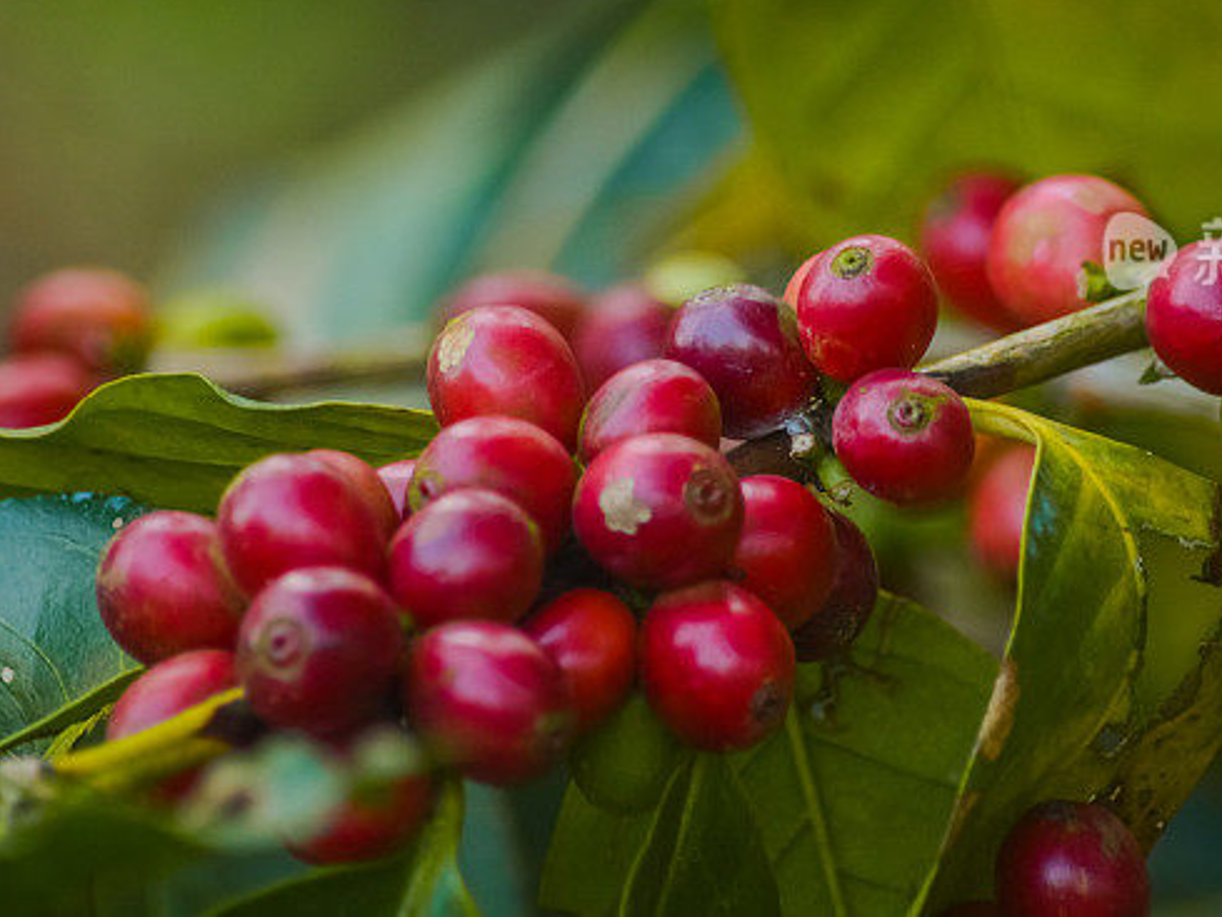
Judging from the image, how far is the coffee cherry at pixel (318, 650) from the red coffee berry at pixel (718, 665)? Reply in plain English.
It comes to 3.5 centimetres.

how wide the red coffee berry at pixel (718, 665) is? Reply in plain English.
Somewhere near 1.4 centimetres.

Can the hand, opened 3 centimetres, get around the coffee cherry at pixel (318, 650)? True or false?
true

Estimate how far from the lens the coffee cherry at pixel (318, 650) is. Reply in plain English.
Depth: 23.7 centimetres.

